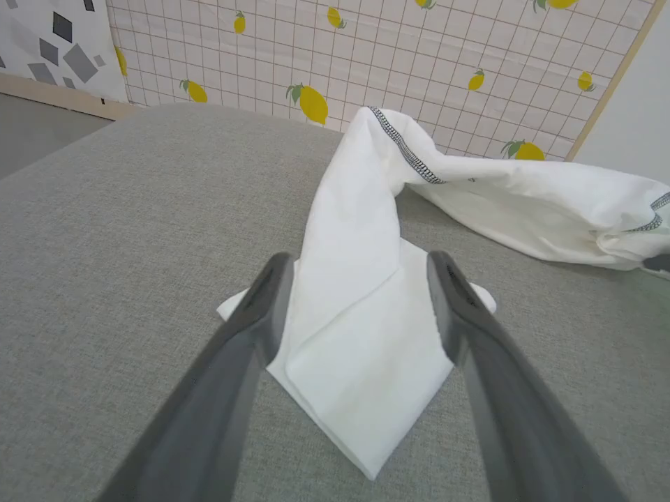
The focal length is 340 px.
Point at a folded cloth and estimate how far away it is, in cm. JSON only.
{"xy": [361, 342], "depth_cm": 20.5}
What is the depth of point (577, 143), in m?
0.849
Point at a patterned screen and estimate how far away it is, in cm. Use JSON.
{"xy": [333, 62], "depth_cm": 85.1}
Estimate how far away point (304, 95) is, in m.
0.919
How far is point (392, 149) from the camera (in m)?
0.284
